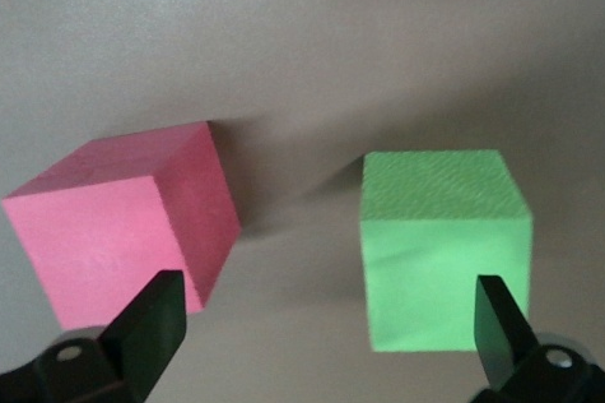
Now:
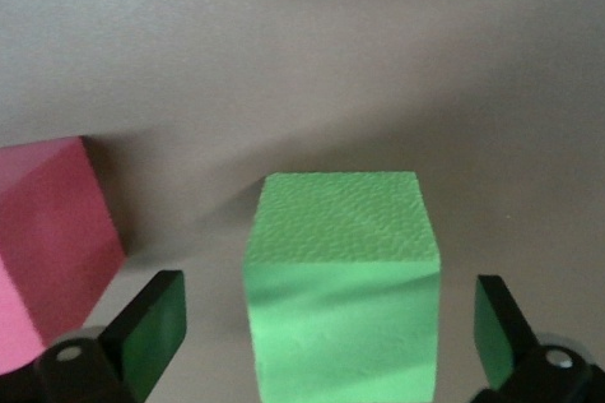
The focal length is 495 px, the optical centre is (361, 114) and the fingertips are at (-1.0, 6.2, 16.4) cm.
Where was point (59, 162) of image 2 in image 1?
[194, 142]
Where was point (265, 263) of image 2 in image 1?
[380, 220]
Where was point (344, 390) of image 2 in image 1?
[444, 337]
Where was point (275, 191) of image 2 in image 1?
[375, 167]
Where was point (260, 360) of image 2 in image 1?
[372, 307]
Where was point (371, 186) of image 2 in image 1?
[460, 162]
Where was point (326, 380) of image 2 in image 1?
[428, 327]
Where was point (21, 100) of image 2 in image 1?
[160, 90]
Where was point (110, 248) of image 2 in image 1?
[229, 218]
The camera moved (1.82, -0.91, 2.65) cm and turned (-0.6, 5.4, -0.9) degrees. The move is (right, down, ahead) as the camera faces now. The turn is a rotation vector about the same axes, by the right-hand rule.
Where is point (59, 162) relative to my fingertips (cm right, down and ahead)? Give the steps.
In image 1: (194, 142)
Lens distortion: small
Without the rotation = (194, 142) rotated by (0.6, -5.4, 0.9) degrees = (140, 135)
Disparity in x = 140 − 59 = 81 px
Pixels from centre = 140 − 361 = -221 px
Depth = (focal length × move right − pixels from centre × move ahead) ÷ disparity = (495 × 1.82 − (-221) × 2.65) ÷ 81 = (900.9 − (-585.65)) ÷ 81 = 1486.55 ÷ 81 = 18.4 cm
Right of the camera ≈ -11.4 cm
Down from the camera ≈ 1.8 cm
Offset = (right, down, depth) − fingertips = (-11.4, 1.8, 18.4) − (-1.0, 6.2, 16.4) = (-10.4, -4.4, 2.0) cm
Between the fingers? no
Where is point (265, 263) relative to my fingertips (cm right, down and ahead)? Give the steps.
In image 1: (380, 220)
Lens distortion: small
Without the rotation = (380, 220) rotated by (0.6, -5.4, 0.9) degrees = (332, 215)
Disparity in x = 332 − 265 = 67 px
Pixels from centre = 332 − 361 = -29 px
Depth = (focal length × move right − pixels from centre × move ahead) ÷ disparity = (495 × 1.82 − (-29) × 2.65) ÷ 67 = (900.9 − (-76.85)) ÷ 67 = 977.75 ÷ 67 = 14.6 cm
Right of the camera = (x − centre x) × depth ÷ focal length = (265 − 361) × 14.6 ÷ 495 = -2.8 cm
Down from the camera = (y − centre y) × depth ÷ focal length = (263 − 114) × 14.6 ÷ 495 = 4.4 cm
Offset = (right, down, depth) − fingertips = (-2.8, 4.4, 14.6) − (-1.0, 6.2, 16.4) = (-1.8, -1.8, -1.8) cm
Between the fingers? no
